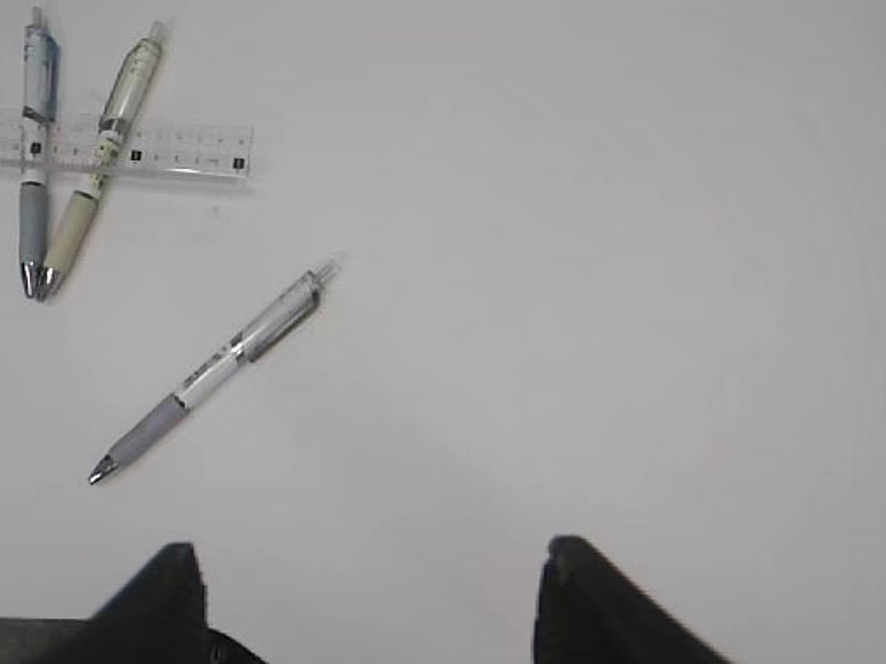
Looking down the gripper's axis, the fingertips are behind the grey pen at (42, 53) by 0.36 meters.
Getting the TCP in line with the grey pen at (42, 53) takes 0.15 meters left and 0.05 meters up.
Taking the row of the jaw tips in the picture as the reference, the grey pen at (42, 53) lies above it.
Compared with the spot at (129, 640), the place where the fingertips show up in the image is higher.
